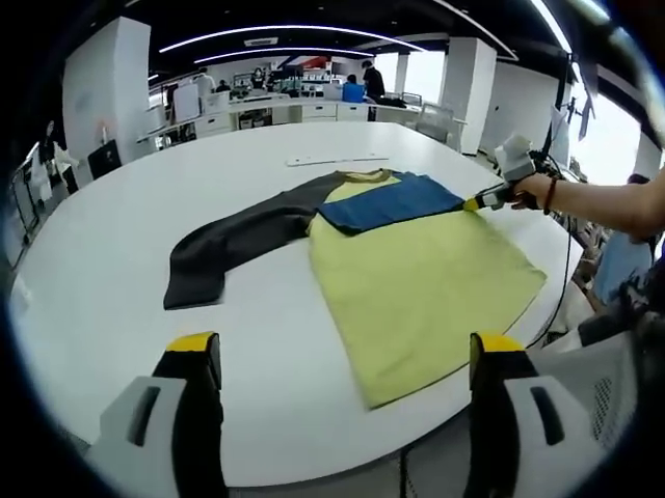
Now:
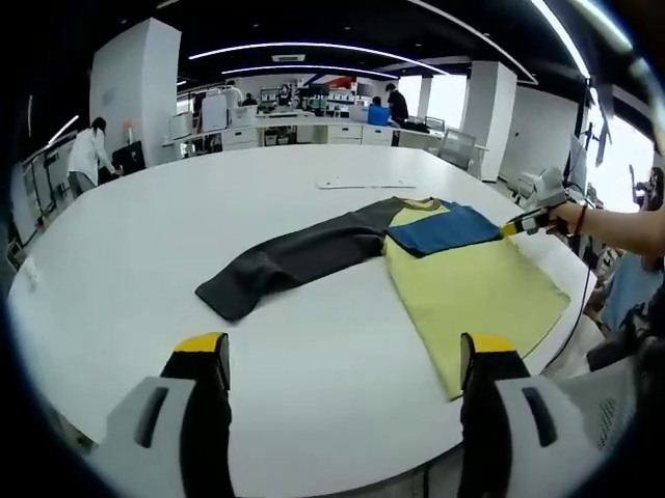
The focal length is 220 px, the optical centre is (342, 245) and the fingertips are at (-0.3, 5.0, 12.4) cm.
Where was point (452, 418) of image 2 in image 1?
[432, 402]
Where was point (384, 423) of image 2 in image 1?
[359, 410]
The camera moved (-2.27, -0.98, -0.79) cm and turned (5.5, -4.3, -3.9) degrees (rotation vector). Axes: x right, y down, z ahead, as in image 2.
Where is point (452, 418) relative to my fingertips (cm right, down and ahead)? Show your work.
Same point in image 1: (432, 402)
Lens distortion: too large to triangulate
Depth ≈ 14.8 cm
Right of the camera ≈ 11.1 cm
Down from the camera ≈ 17.5 cm
From the fingertips = (right, down, depth) − fingertips = (11.1, 17.5, 14.8) − (-0.3, 5.0, 12.4) = (11.4, 12.5, 2.4) cm
Between the fingers? no
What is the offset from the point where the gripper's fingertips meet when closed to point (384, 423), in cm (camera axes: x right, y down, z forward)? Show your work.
Same point in image 1: (359, 410)
Lens distortion: too large to triangulate
Depth ≈ 15.3 cm
Right of the camera ≈ 4.0 cm
Down from the camera ≈ 16.8 cm
From the fingertips = (right, down, depth) − fingertips = (4.0, 16.8, 15.3) − (-0.3, 5.0, 12.4) = (4.3, 11.8, 2.9) cm
Between the fingers? no
